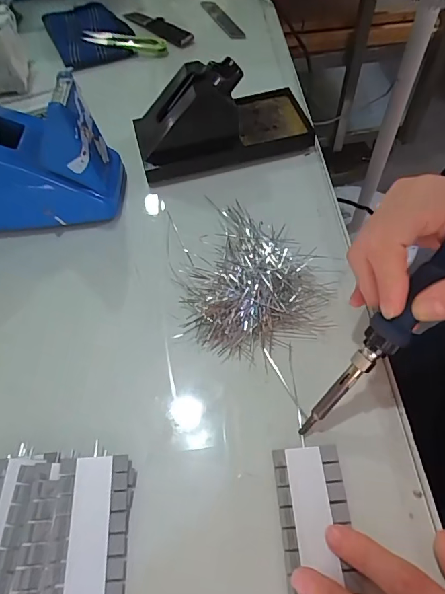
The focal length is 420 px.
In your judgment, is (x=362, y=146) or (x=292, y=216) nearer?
(x=292, y=216)

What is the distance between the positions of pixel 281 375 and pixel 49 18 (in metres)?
0.535

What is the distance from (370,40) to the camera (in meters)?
1.128

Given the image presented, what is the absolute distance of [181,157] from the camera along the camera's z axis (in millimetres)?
375

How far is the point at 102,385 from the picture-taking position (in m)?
0.287

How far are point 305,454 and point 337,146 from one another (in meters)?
1.324

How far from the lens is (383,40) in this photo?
1.130 metres

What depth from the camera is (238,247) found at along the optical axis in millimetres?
337

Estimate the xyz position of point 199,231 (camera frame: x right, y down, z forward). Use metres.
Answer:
(-0.019, -0.054, 0.348)

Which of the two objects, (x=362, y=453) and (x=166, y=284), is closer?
(x=362, y=453)

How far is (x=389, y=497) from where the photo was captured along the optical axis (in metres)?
0.248

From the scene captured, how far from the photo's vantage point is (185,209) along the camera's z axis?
0.365m

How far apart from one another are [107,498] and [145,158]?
27.4cm

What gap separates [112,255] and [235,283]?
0.106m

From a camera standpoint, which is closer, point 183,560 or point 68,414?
point 183,560

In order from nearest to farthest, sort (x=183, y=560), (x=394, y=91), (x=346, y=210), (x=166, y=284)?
(x=183, y=560), (x=166, y=284), (x=394, y=91), (x=346, y=210)

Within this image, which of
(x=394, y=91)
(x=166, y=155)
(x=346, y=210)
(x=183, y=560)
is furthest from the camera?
(x=346, y=210)

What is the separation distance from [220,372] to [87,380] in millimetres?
90

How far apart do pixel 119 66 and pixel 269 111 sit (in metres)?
0.195

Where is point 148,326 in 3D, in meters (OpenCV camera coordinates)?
(-0.053, 0.021, 0.305)

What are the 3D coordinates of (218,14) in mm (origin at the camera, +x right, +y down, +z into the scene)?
(-5, -353, 520)

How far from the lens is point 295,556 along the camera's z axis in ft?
0.762

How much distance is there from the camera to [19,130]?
334 millimetres
